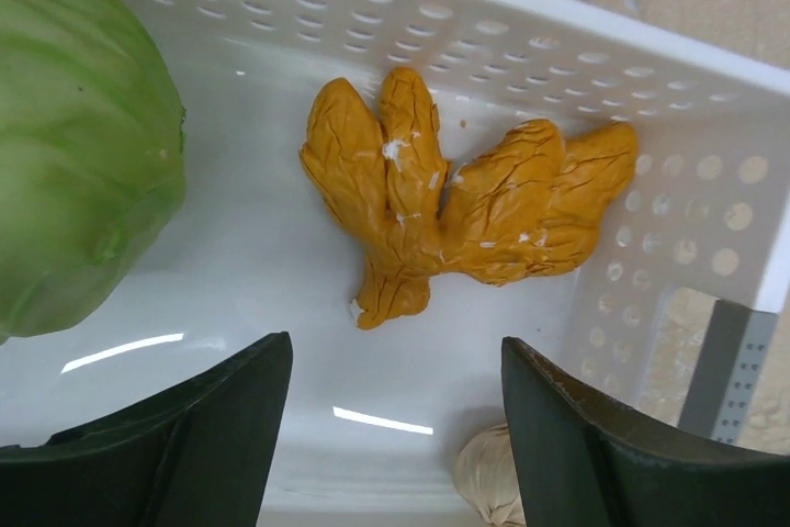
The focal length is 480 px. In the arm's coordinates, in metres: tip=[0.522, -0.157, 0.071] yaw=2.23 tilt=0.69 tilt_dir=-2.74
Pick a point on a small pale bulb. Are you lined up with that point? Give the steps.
Small pale bulb: pixel (491, 478)
Where the gripper would land, going straight down: (378, 310)
Gap right in the image: about 0.043 m
Gap up in the image: about -0.067 m
Image right, in the arm's axes = (cos(yaw), sin(yaw)) = (cos(2.23), sin(2.23)) = (-0.612, 0.790)
Image up, in the arm's axes = (-sin(yaw), cos(yaw)) = (-0.790, -0.612)
Move = gap right * image right + gap up * image up = 0.043 * (-0.612, 0.790) + (-0.067) * (-0.790, -0.612) = (0.027, 0.075) m
New position = tip + move = (0.522, -0.157) + (0.027, 0.075) = (0.549, -0.082) m
Length of the move = sqrt(0.027^2 + 0.075^2) = 0.080 m
Lined up (within 0.02 m)? 0.080 >= 0.02, so no
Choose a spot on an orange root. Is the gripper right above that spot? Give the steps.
Orange root: pixel (464, 209)
Where the gripper would land, going straight down: (378, 310)
Gap right in the image: about 0.031 m
Gap up in the image: about 0.040 m
Image right, in the arm's axes = (cos(yaw), sin(yaw)) = (cos(2.23), sin(2.23)) = (-0.612, 0.790)
Image up, in the arm's axes = (-sin(yaw), cos(yaw)) = (-0.790, -0.612)
Move = gap right * image right + gap up * image up = 0.031 * (-0.612, 0.790) + 0.040 * (-0.790, -0.612) = (-0.051, 0.000) m
New position = tip + move = (0.522, -0.157) + (-0.051, 0.000) = (0.471, -0.157) m
Length of the move = sqrt((-0.051)^2 + 0.000^2) = 0.051 m
Lined up (within 0.02 m)? 0.051 >= 0.02, so no
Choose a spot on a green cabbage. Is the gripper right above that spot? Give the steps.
Green cabbage: pixel (45, 165)
Where the gripper would land, going straight down: (378, 310)
Gap right in the image: about -0.072 m
Gap up in the image: about 0.053 m
Image right, in the arm's axes = (cos(yaw), sin(yaw)) = (cos(2.23), sin(2.23)) = (-0.612, 0.790)
Image up, in the arm's axes = (-sin(yaw), cos(yaw)) = (-0.790, -0.612)
Move = gap right * image right + gap up * image up = -0.072 * (-0.612, 0.790) + 0.053 * (-0.790, -0.612) = (0.002, -0.089) m
New position = tip + move = (0.522, -0.157) + (0.002, -0.089) = (0.524, -0.246) m
Length of the move = sqrt(0.002^2 + (-0.089)^2) = 0.089 m
Lined up (within 0.02 m)? 0.089 >= 0.02, so no
